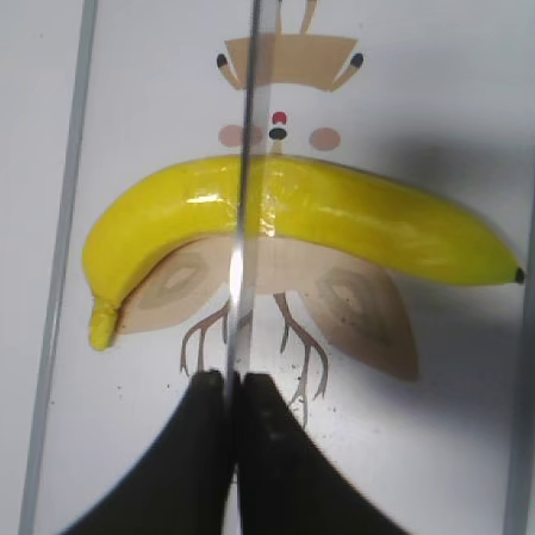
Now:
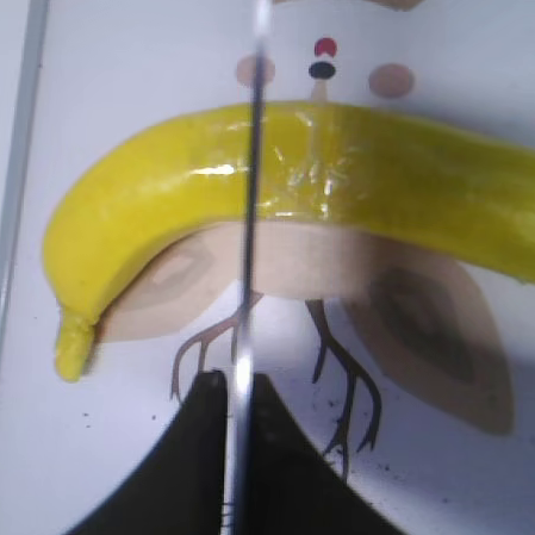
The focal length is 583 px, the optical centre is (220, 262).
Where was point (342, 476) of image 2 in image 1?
[303, 419]
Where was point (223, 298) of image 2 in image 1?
[215, 296]
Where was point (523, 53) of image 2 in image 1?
[410, 118]
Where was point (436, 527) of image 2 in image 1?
[371, 450]
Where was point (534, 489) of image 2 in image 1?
[435, 418]
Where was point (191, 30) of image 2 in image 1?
[186, 107]
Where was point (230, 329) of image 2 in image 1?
[221, 318]
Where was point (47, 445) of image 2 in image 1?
[90, 411]
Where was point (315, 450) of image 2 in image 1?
on the gripper
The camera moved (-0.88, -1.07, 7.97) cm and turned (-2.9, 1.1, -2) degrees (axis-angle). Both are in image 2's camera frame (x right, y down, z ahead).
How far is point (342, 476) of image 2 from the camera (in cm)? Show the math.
Same point in image 1: (303, 419)
Lens distortion: small
With the camera's turn undone = (303, 419) rotated by (2.9, -1.1, 2) degrees = (286, 390)
Disparity in y = 390 − 476 = -86 px
Pixels from centre = 390 − 262 = 128 px
Depth = (focal length × move down − pixels from centre × move ahead) / disparity = (583 × (-1.07) − 128 × 7.97) / (-86) = (-623.81 − 1020.16) / (-86) = -1643.97 / (-86) = 19.1 cm
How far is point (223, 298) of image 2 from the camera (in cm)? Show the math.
Same point in image 1: (215, 296)
Lens distortion: small
With the camera's turn undone = (215, 296) rotated by (2.9, -1.1, 2) degrees = (203, 266)
Disparity in y = 266 − 298 = -32 px
Pixels from centre = 266 − 262 = 4 px
Depth = (focal length × move down − pixels from centre × move ahead) / disparity = (583 × (-1.07) − 4 × 7.97) / (-32) = (-623.81 − 31.88) / (-32) = -655.69 / (-32) = 20.5 cm
